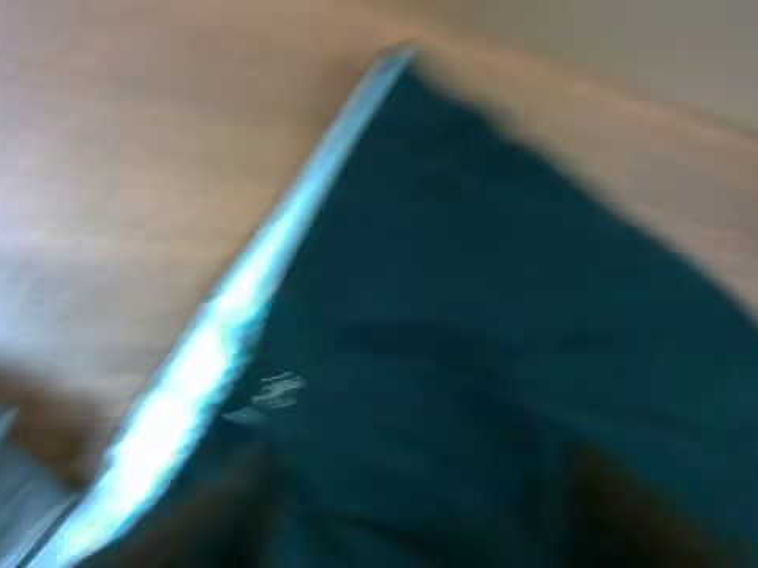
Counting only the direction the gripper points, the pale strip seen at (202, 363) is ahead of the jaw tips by 5.3 inches.
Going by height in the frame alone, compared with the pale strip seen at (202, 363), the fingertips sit lower.
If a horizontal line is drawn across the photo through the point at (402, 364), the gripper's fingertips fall below it.
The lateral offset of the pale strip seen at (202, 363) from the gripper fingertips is 4.2 inches left.
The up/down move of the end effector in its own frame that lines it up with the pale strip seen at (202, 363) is 2.8 inches down.
